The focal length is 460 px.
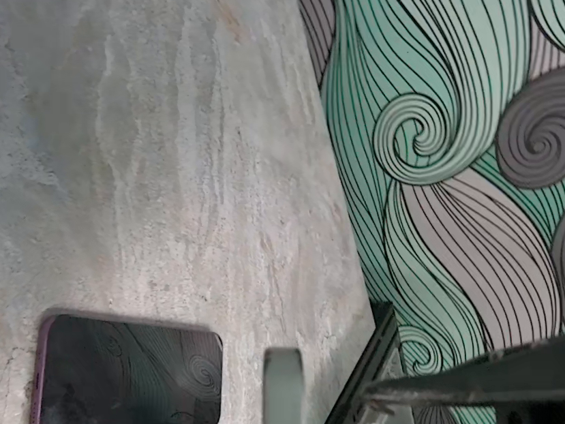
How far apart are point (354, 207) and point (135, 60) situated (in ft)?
1.400

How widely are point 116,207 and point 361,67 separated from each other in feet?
1.395

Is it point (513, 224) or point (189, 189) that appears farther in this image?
point (513, 224)

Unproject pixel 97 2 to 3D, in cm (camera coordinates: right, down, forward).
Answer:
(-12.1, -12.4, 32.3)

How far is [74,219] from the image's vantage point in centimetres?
28.1

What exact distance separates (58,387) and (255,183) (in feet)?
0.827

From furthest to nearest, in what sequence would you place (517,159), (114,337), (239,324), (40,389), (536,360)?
(517,159) > (239,324) > (114,337) > (40,389) > (536,360)

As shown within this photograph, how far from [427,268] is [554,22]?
31.6 cm

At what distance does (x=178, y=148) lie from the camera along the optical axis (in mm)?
367

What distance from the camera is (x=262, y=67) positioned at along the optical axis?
0.485 metres

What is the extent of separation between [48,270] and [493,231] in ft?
1.823

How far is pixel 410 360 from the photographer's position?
2.449ft

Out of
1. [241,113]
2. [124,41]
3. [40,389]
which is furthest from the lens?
[241,113]

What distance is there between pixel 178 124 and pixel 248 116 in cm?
9.7

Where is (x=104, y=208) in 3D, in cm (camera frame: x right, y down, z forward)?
(-11.5, 0.0, 30.1)

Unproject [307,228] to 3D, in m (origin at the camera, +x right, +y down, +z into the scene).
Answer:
(0.027, 0.020, 0.523)

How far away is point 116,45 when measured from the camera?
0.333m

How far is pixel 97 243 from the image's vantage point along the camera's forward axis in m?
0.292

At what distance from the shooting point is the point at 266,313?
434 millimetres

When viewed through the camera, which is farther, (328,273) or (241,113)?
(328,273)

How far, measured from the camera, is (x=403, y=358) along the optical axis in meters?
0.740

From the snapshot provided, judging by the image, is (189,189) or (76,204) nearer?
(76,204)

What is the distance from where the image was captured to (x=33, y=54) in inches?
10.98
